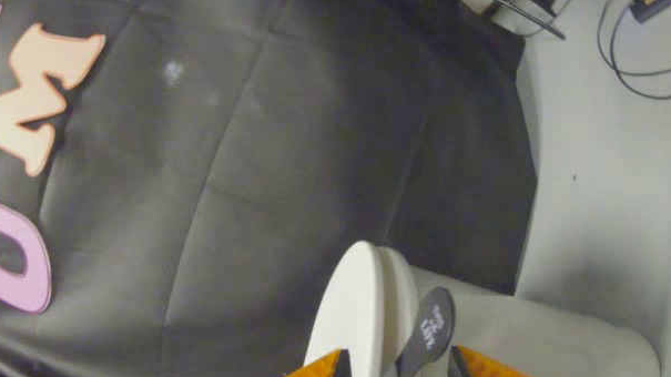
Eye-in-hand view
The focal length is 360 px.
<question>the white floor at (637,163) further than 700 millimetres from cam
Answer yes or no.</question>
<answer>No</answer>
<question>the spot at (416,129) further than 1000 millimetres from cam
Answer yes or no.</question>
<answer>No</answer>
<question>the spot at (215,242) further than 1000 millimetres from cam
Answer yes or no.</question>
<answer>No</answer>
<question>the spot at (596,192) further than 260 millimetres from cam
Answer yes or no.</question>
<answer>Yes</answer>
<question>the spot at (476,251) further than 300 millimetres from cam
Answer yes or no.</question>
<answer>Yes</answer>
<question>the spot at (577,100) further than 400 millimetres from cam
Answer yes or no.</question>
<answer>Yes</answer>
